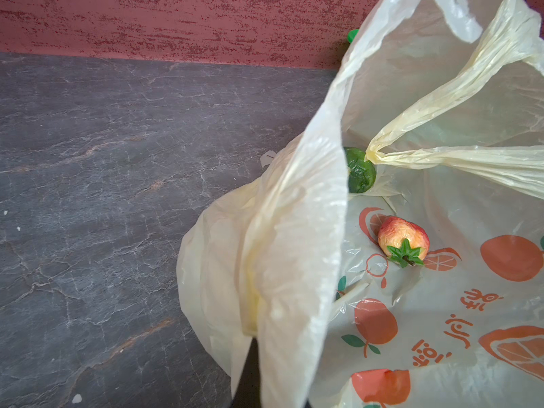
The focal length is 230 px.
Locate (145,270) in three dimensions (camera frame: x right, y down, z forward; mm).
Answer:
(-137, 67, 246)

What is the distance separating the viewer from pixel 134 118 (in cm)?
38.1

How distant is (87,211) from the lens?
273 mm

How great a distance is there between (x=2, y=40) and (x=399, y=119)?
713 mm

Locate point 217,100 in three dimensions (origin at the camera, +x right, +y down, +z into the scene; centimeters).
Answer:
(-11.0, -19.3, 45.5)

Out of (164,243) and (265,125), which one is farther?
(265,125)

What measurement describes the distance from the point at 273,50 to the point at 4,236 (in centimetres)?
60.2

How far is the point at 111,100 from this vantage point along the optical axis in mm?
398

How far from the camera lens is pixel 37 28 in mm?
433

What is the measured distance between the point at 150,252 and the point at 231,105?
310 millimetres

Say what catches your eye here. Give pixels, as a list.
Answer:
- plastic bag [298, 230]

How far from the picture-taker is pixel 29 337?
0.20 metres

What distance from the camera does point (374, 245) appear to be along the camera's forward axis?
0.31 metres

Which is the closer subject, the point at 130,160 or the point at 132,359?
the point at 132,359

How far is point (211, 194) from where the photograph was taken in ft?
1.05

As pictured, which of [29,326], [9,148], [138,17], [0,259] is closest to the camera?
[29,326]

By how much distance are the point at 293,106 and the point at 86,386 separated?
49.5 cm

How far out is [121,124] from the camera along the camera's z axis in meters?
0.37
